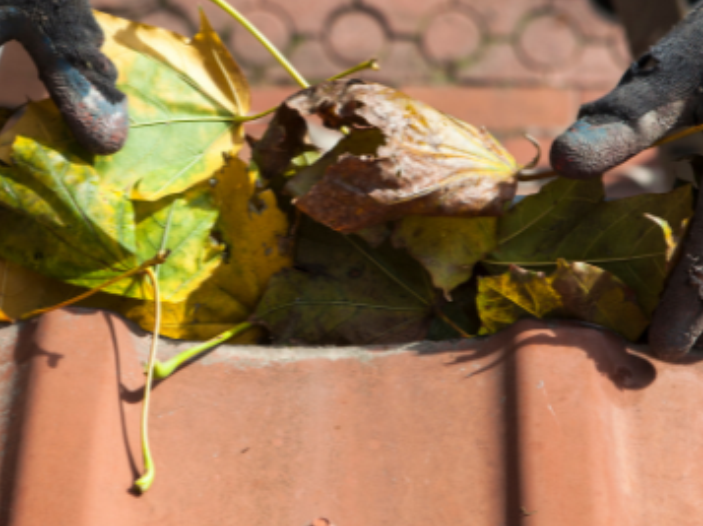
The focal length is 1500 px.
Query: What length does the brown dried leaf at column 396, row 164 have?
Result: 10.3cm.
